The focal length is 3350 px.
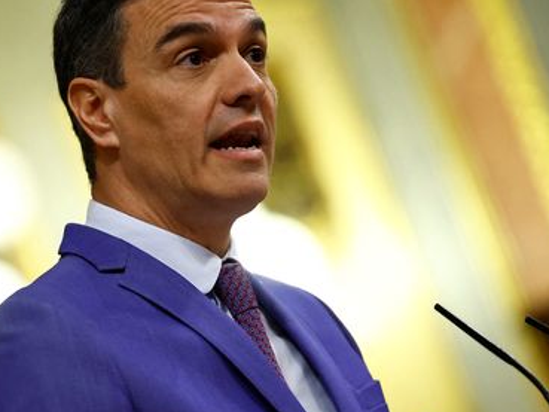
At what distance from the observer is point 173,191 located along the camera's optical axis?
3721 mm

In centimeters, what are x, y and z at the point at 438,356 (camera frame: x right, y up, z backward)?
(52, -48, -1073)

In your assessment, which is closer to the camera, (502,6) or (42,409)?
(42,409)

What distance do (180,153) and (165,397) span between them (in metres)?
0.51

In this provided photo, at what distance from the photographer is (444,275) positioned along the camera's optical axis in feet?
35.3

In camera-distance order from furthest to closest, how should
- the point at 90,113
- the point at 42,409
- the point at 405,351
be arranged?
1. the point at 405,351
2. the point at 90,113
3. the point at 42,409

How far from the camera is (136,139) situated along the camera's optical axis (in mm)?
3778

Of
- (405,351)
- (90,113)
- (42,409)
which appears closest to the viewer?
(42,409)

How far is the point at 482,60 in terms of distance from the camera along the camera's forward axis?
11.0 metres

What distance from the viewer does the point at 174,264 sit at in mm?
3657

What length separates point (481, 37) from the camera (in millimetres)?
11008

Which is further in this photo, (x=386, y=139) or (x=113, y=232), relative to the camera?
(x=386, y=139)

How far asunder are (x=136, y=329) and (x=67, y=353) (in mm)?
145

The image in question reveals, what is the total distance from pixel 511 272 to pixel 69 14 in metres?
6.84

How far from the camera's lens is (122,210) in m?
3.81

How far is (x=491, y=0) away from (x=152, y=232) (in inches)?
292

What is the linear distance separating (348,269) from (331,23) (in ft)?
2.74

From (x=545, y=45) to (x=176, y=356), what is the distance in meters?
7.71

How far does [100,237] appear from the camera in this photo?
3687 mm

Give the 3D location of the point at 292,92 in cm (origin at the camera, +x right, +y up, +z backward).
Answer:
(6, 37, -1096)

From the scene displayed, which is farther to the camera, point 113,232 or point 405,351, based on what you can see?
point 405,351

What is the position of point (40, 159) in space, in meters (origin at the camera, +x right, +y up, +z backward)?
(-0.79, 0.16, -11.27)

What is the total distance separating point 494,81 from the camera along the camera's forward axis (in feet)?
35.9
